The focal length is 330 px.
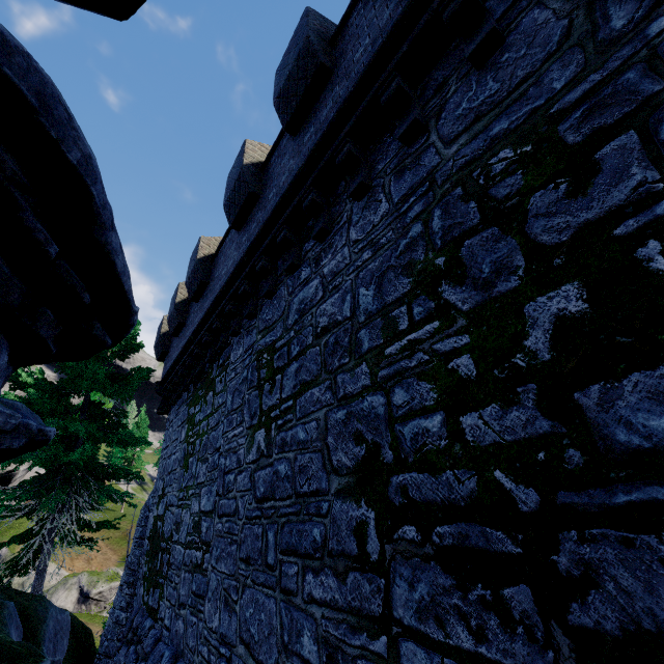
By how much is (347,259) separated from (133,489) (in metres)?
80.0

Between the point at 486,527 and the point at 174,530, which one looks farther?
the point at 174,530

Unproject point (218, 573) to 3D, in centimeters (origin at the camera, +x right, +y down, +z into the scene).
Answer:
(-205, 435, 598)

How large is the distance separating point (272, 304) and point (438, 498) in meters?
5.06

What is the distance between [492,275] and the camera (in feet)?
9.10

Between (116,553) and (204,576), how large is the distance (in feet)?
164

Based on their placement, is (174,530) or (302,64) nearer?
(302,64)

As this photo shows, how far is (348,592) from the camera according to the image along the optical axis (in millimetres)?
3281

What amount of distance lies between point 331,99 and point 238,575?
7.85 meters

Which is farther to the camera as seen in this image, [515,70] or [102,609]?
[102,609]

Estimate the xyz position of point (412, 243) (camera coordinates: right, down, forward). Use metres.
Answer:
(0.90, -0.99, 3.70)

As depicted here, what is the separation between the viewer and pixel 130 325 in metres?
6.78

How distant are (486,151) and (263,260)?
481 cm

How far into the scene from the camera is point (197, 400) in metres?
10.3

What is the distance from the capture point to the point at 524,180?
2732 millimetres

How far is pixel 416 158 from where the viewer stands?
13.1 ft

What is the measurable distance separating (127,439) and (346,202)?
14050mm

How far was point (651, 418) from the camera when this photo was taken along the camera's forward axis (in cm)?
178

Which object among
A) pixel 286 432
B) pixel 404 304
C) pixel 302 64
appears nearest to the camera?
pixel 404 304

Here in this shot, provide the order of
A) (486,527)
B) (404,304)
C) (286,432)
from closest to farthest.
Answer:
(486,527)
(404,304)
(286,432)

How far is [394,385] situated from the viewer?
342 centimetres

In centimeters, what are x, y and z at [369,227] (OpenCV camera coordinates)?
(51, -141, 450)

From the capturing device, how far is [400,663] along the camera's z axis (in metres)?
2.64
